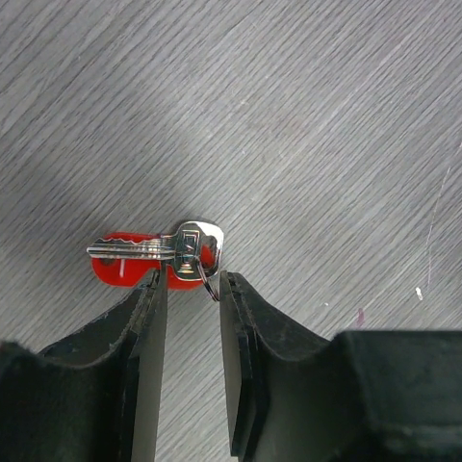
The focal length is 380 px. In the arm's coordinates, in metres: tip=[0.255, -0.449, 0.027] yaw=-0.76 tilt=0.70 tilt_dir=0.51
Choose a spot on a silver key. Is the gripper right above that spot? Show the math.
Silver key: at (178, 249)
Spot straight below the gripper: (194, 277)
Error right in the picture ≈ -0.006 m
Error up in the picture ≈ 0.012 m
Picture right, in the arm's axes = (cos(yaw), sin(yaw)) = (cos(-0.76), sin(-0.76)) = (0.725, -0.689)
Picture up, in the arm's axes = (-sin(yaw), cos(yaw)) = (0.689, 0.725)
Move = error right × picture right + error up × picture up = -0.006 × (0.725, -0.689) + 0.012 × (0.689, 0.725) = (0.004, 0.013) m
New position = tip + move = (0.255, -0.449) + (0.004, 0.013) = (0.259, -0.436) m
Distance to move = √(0.004² + 0.013²) = 0.014 m
Lined up (within 0.02 m)? 0.014 < 0.02, so yes
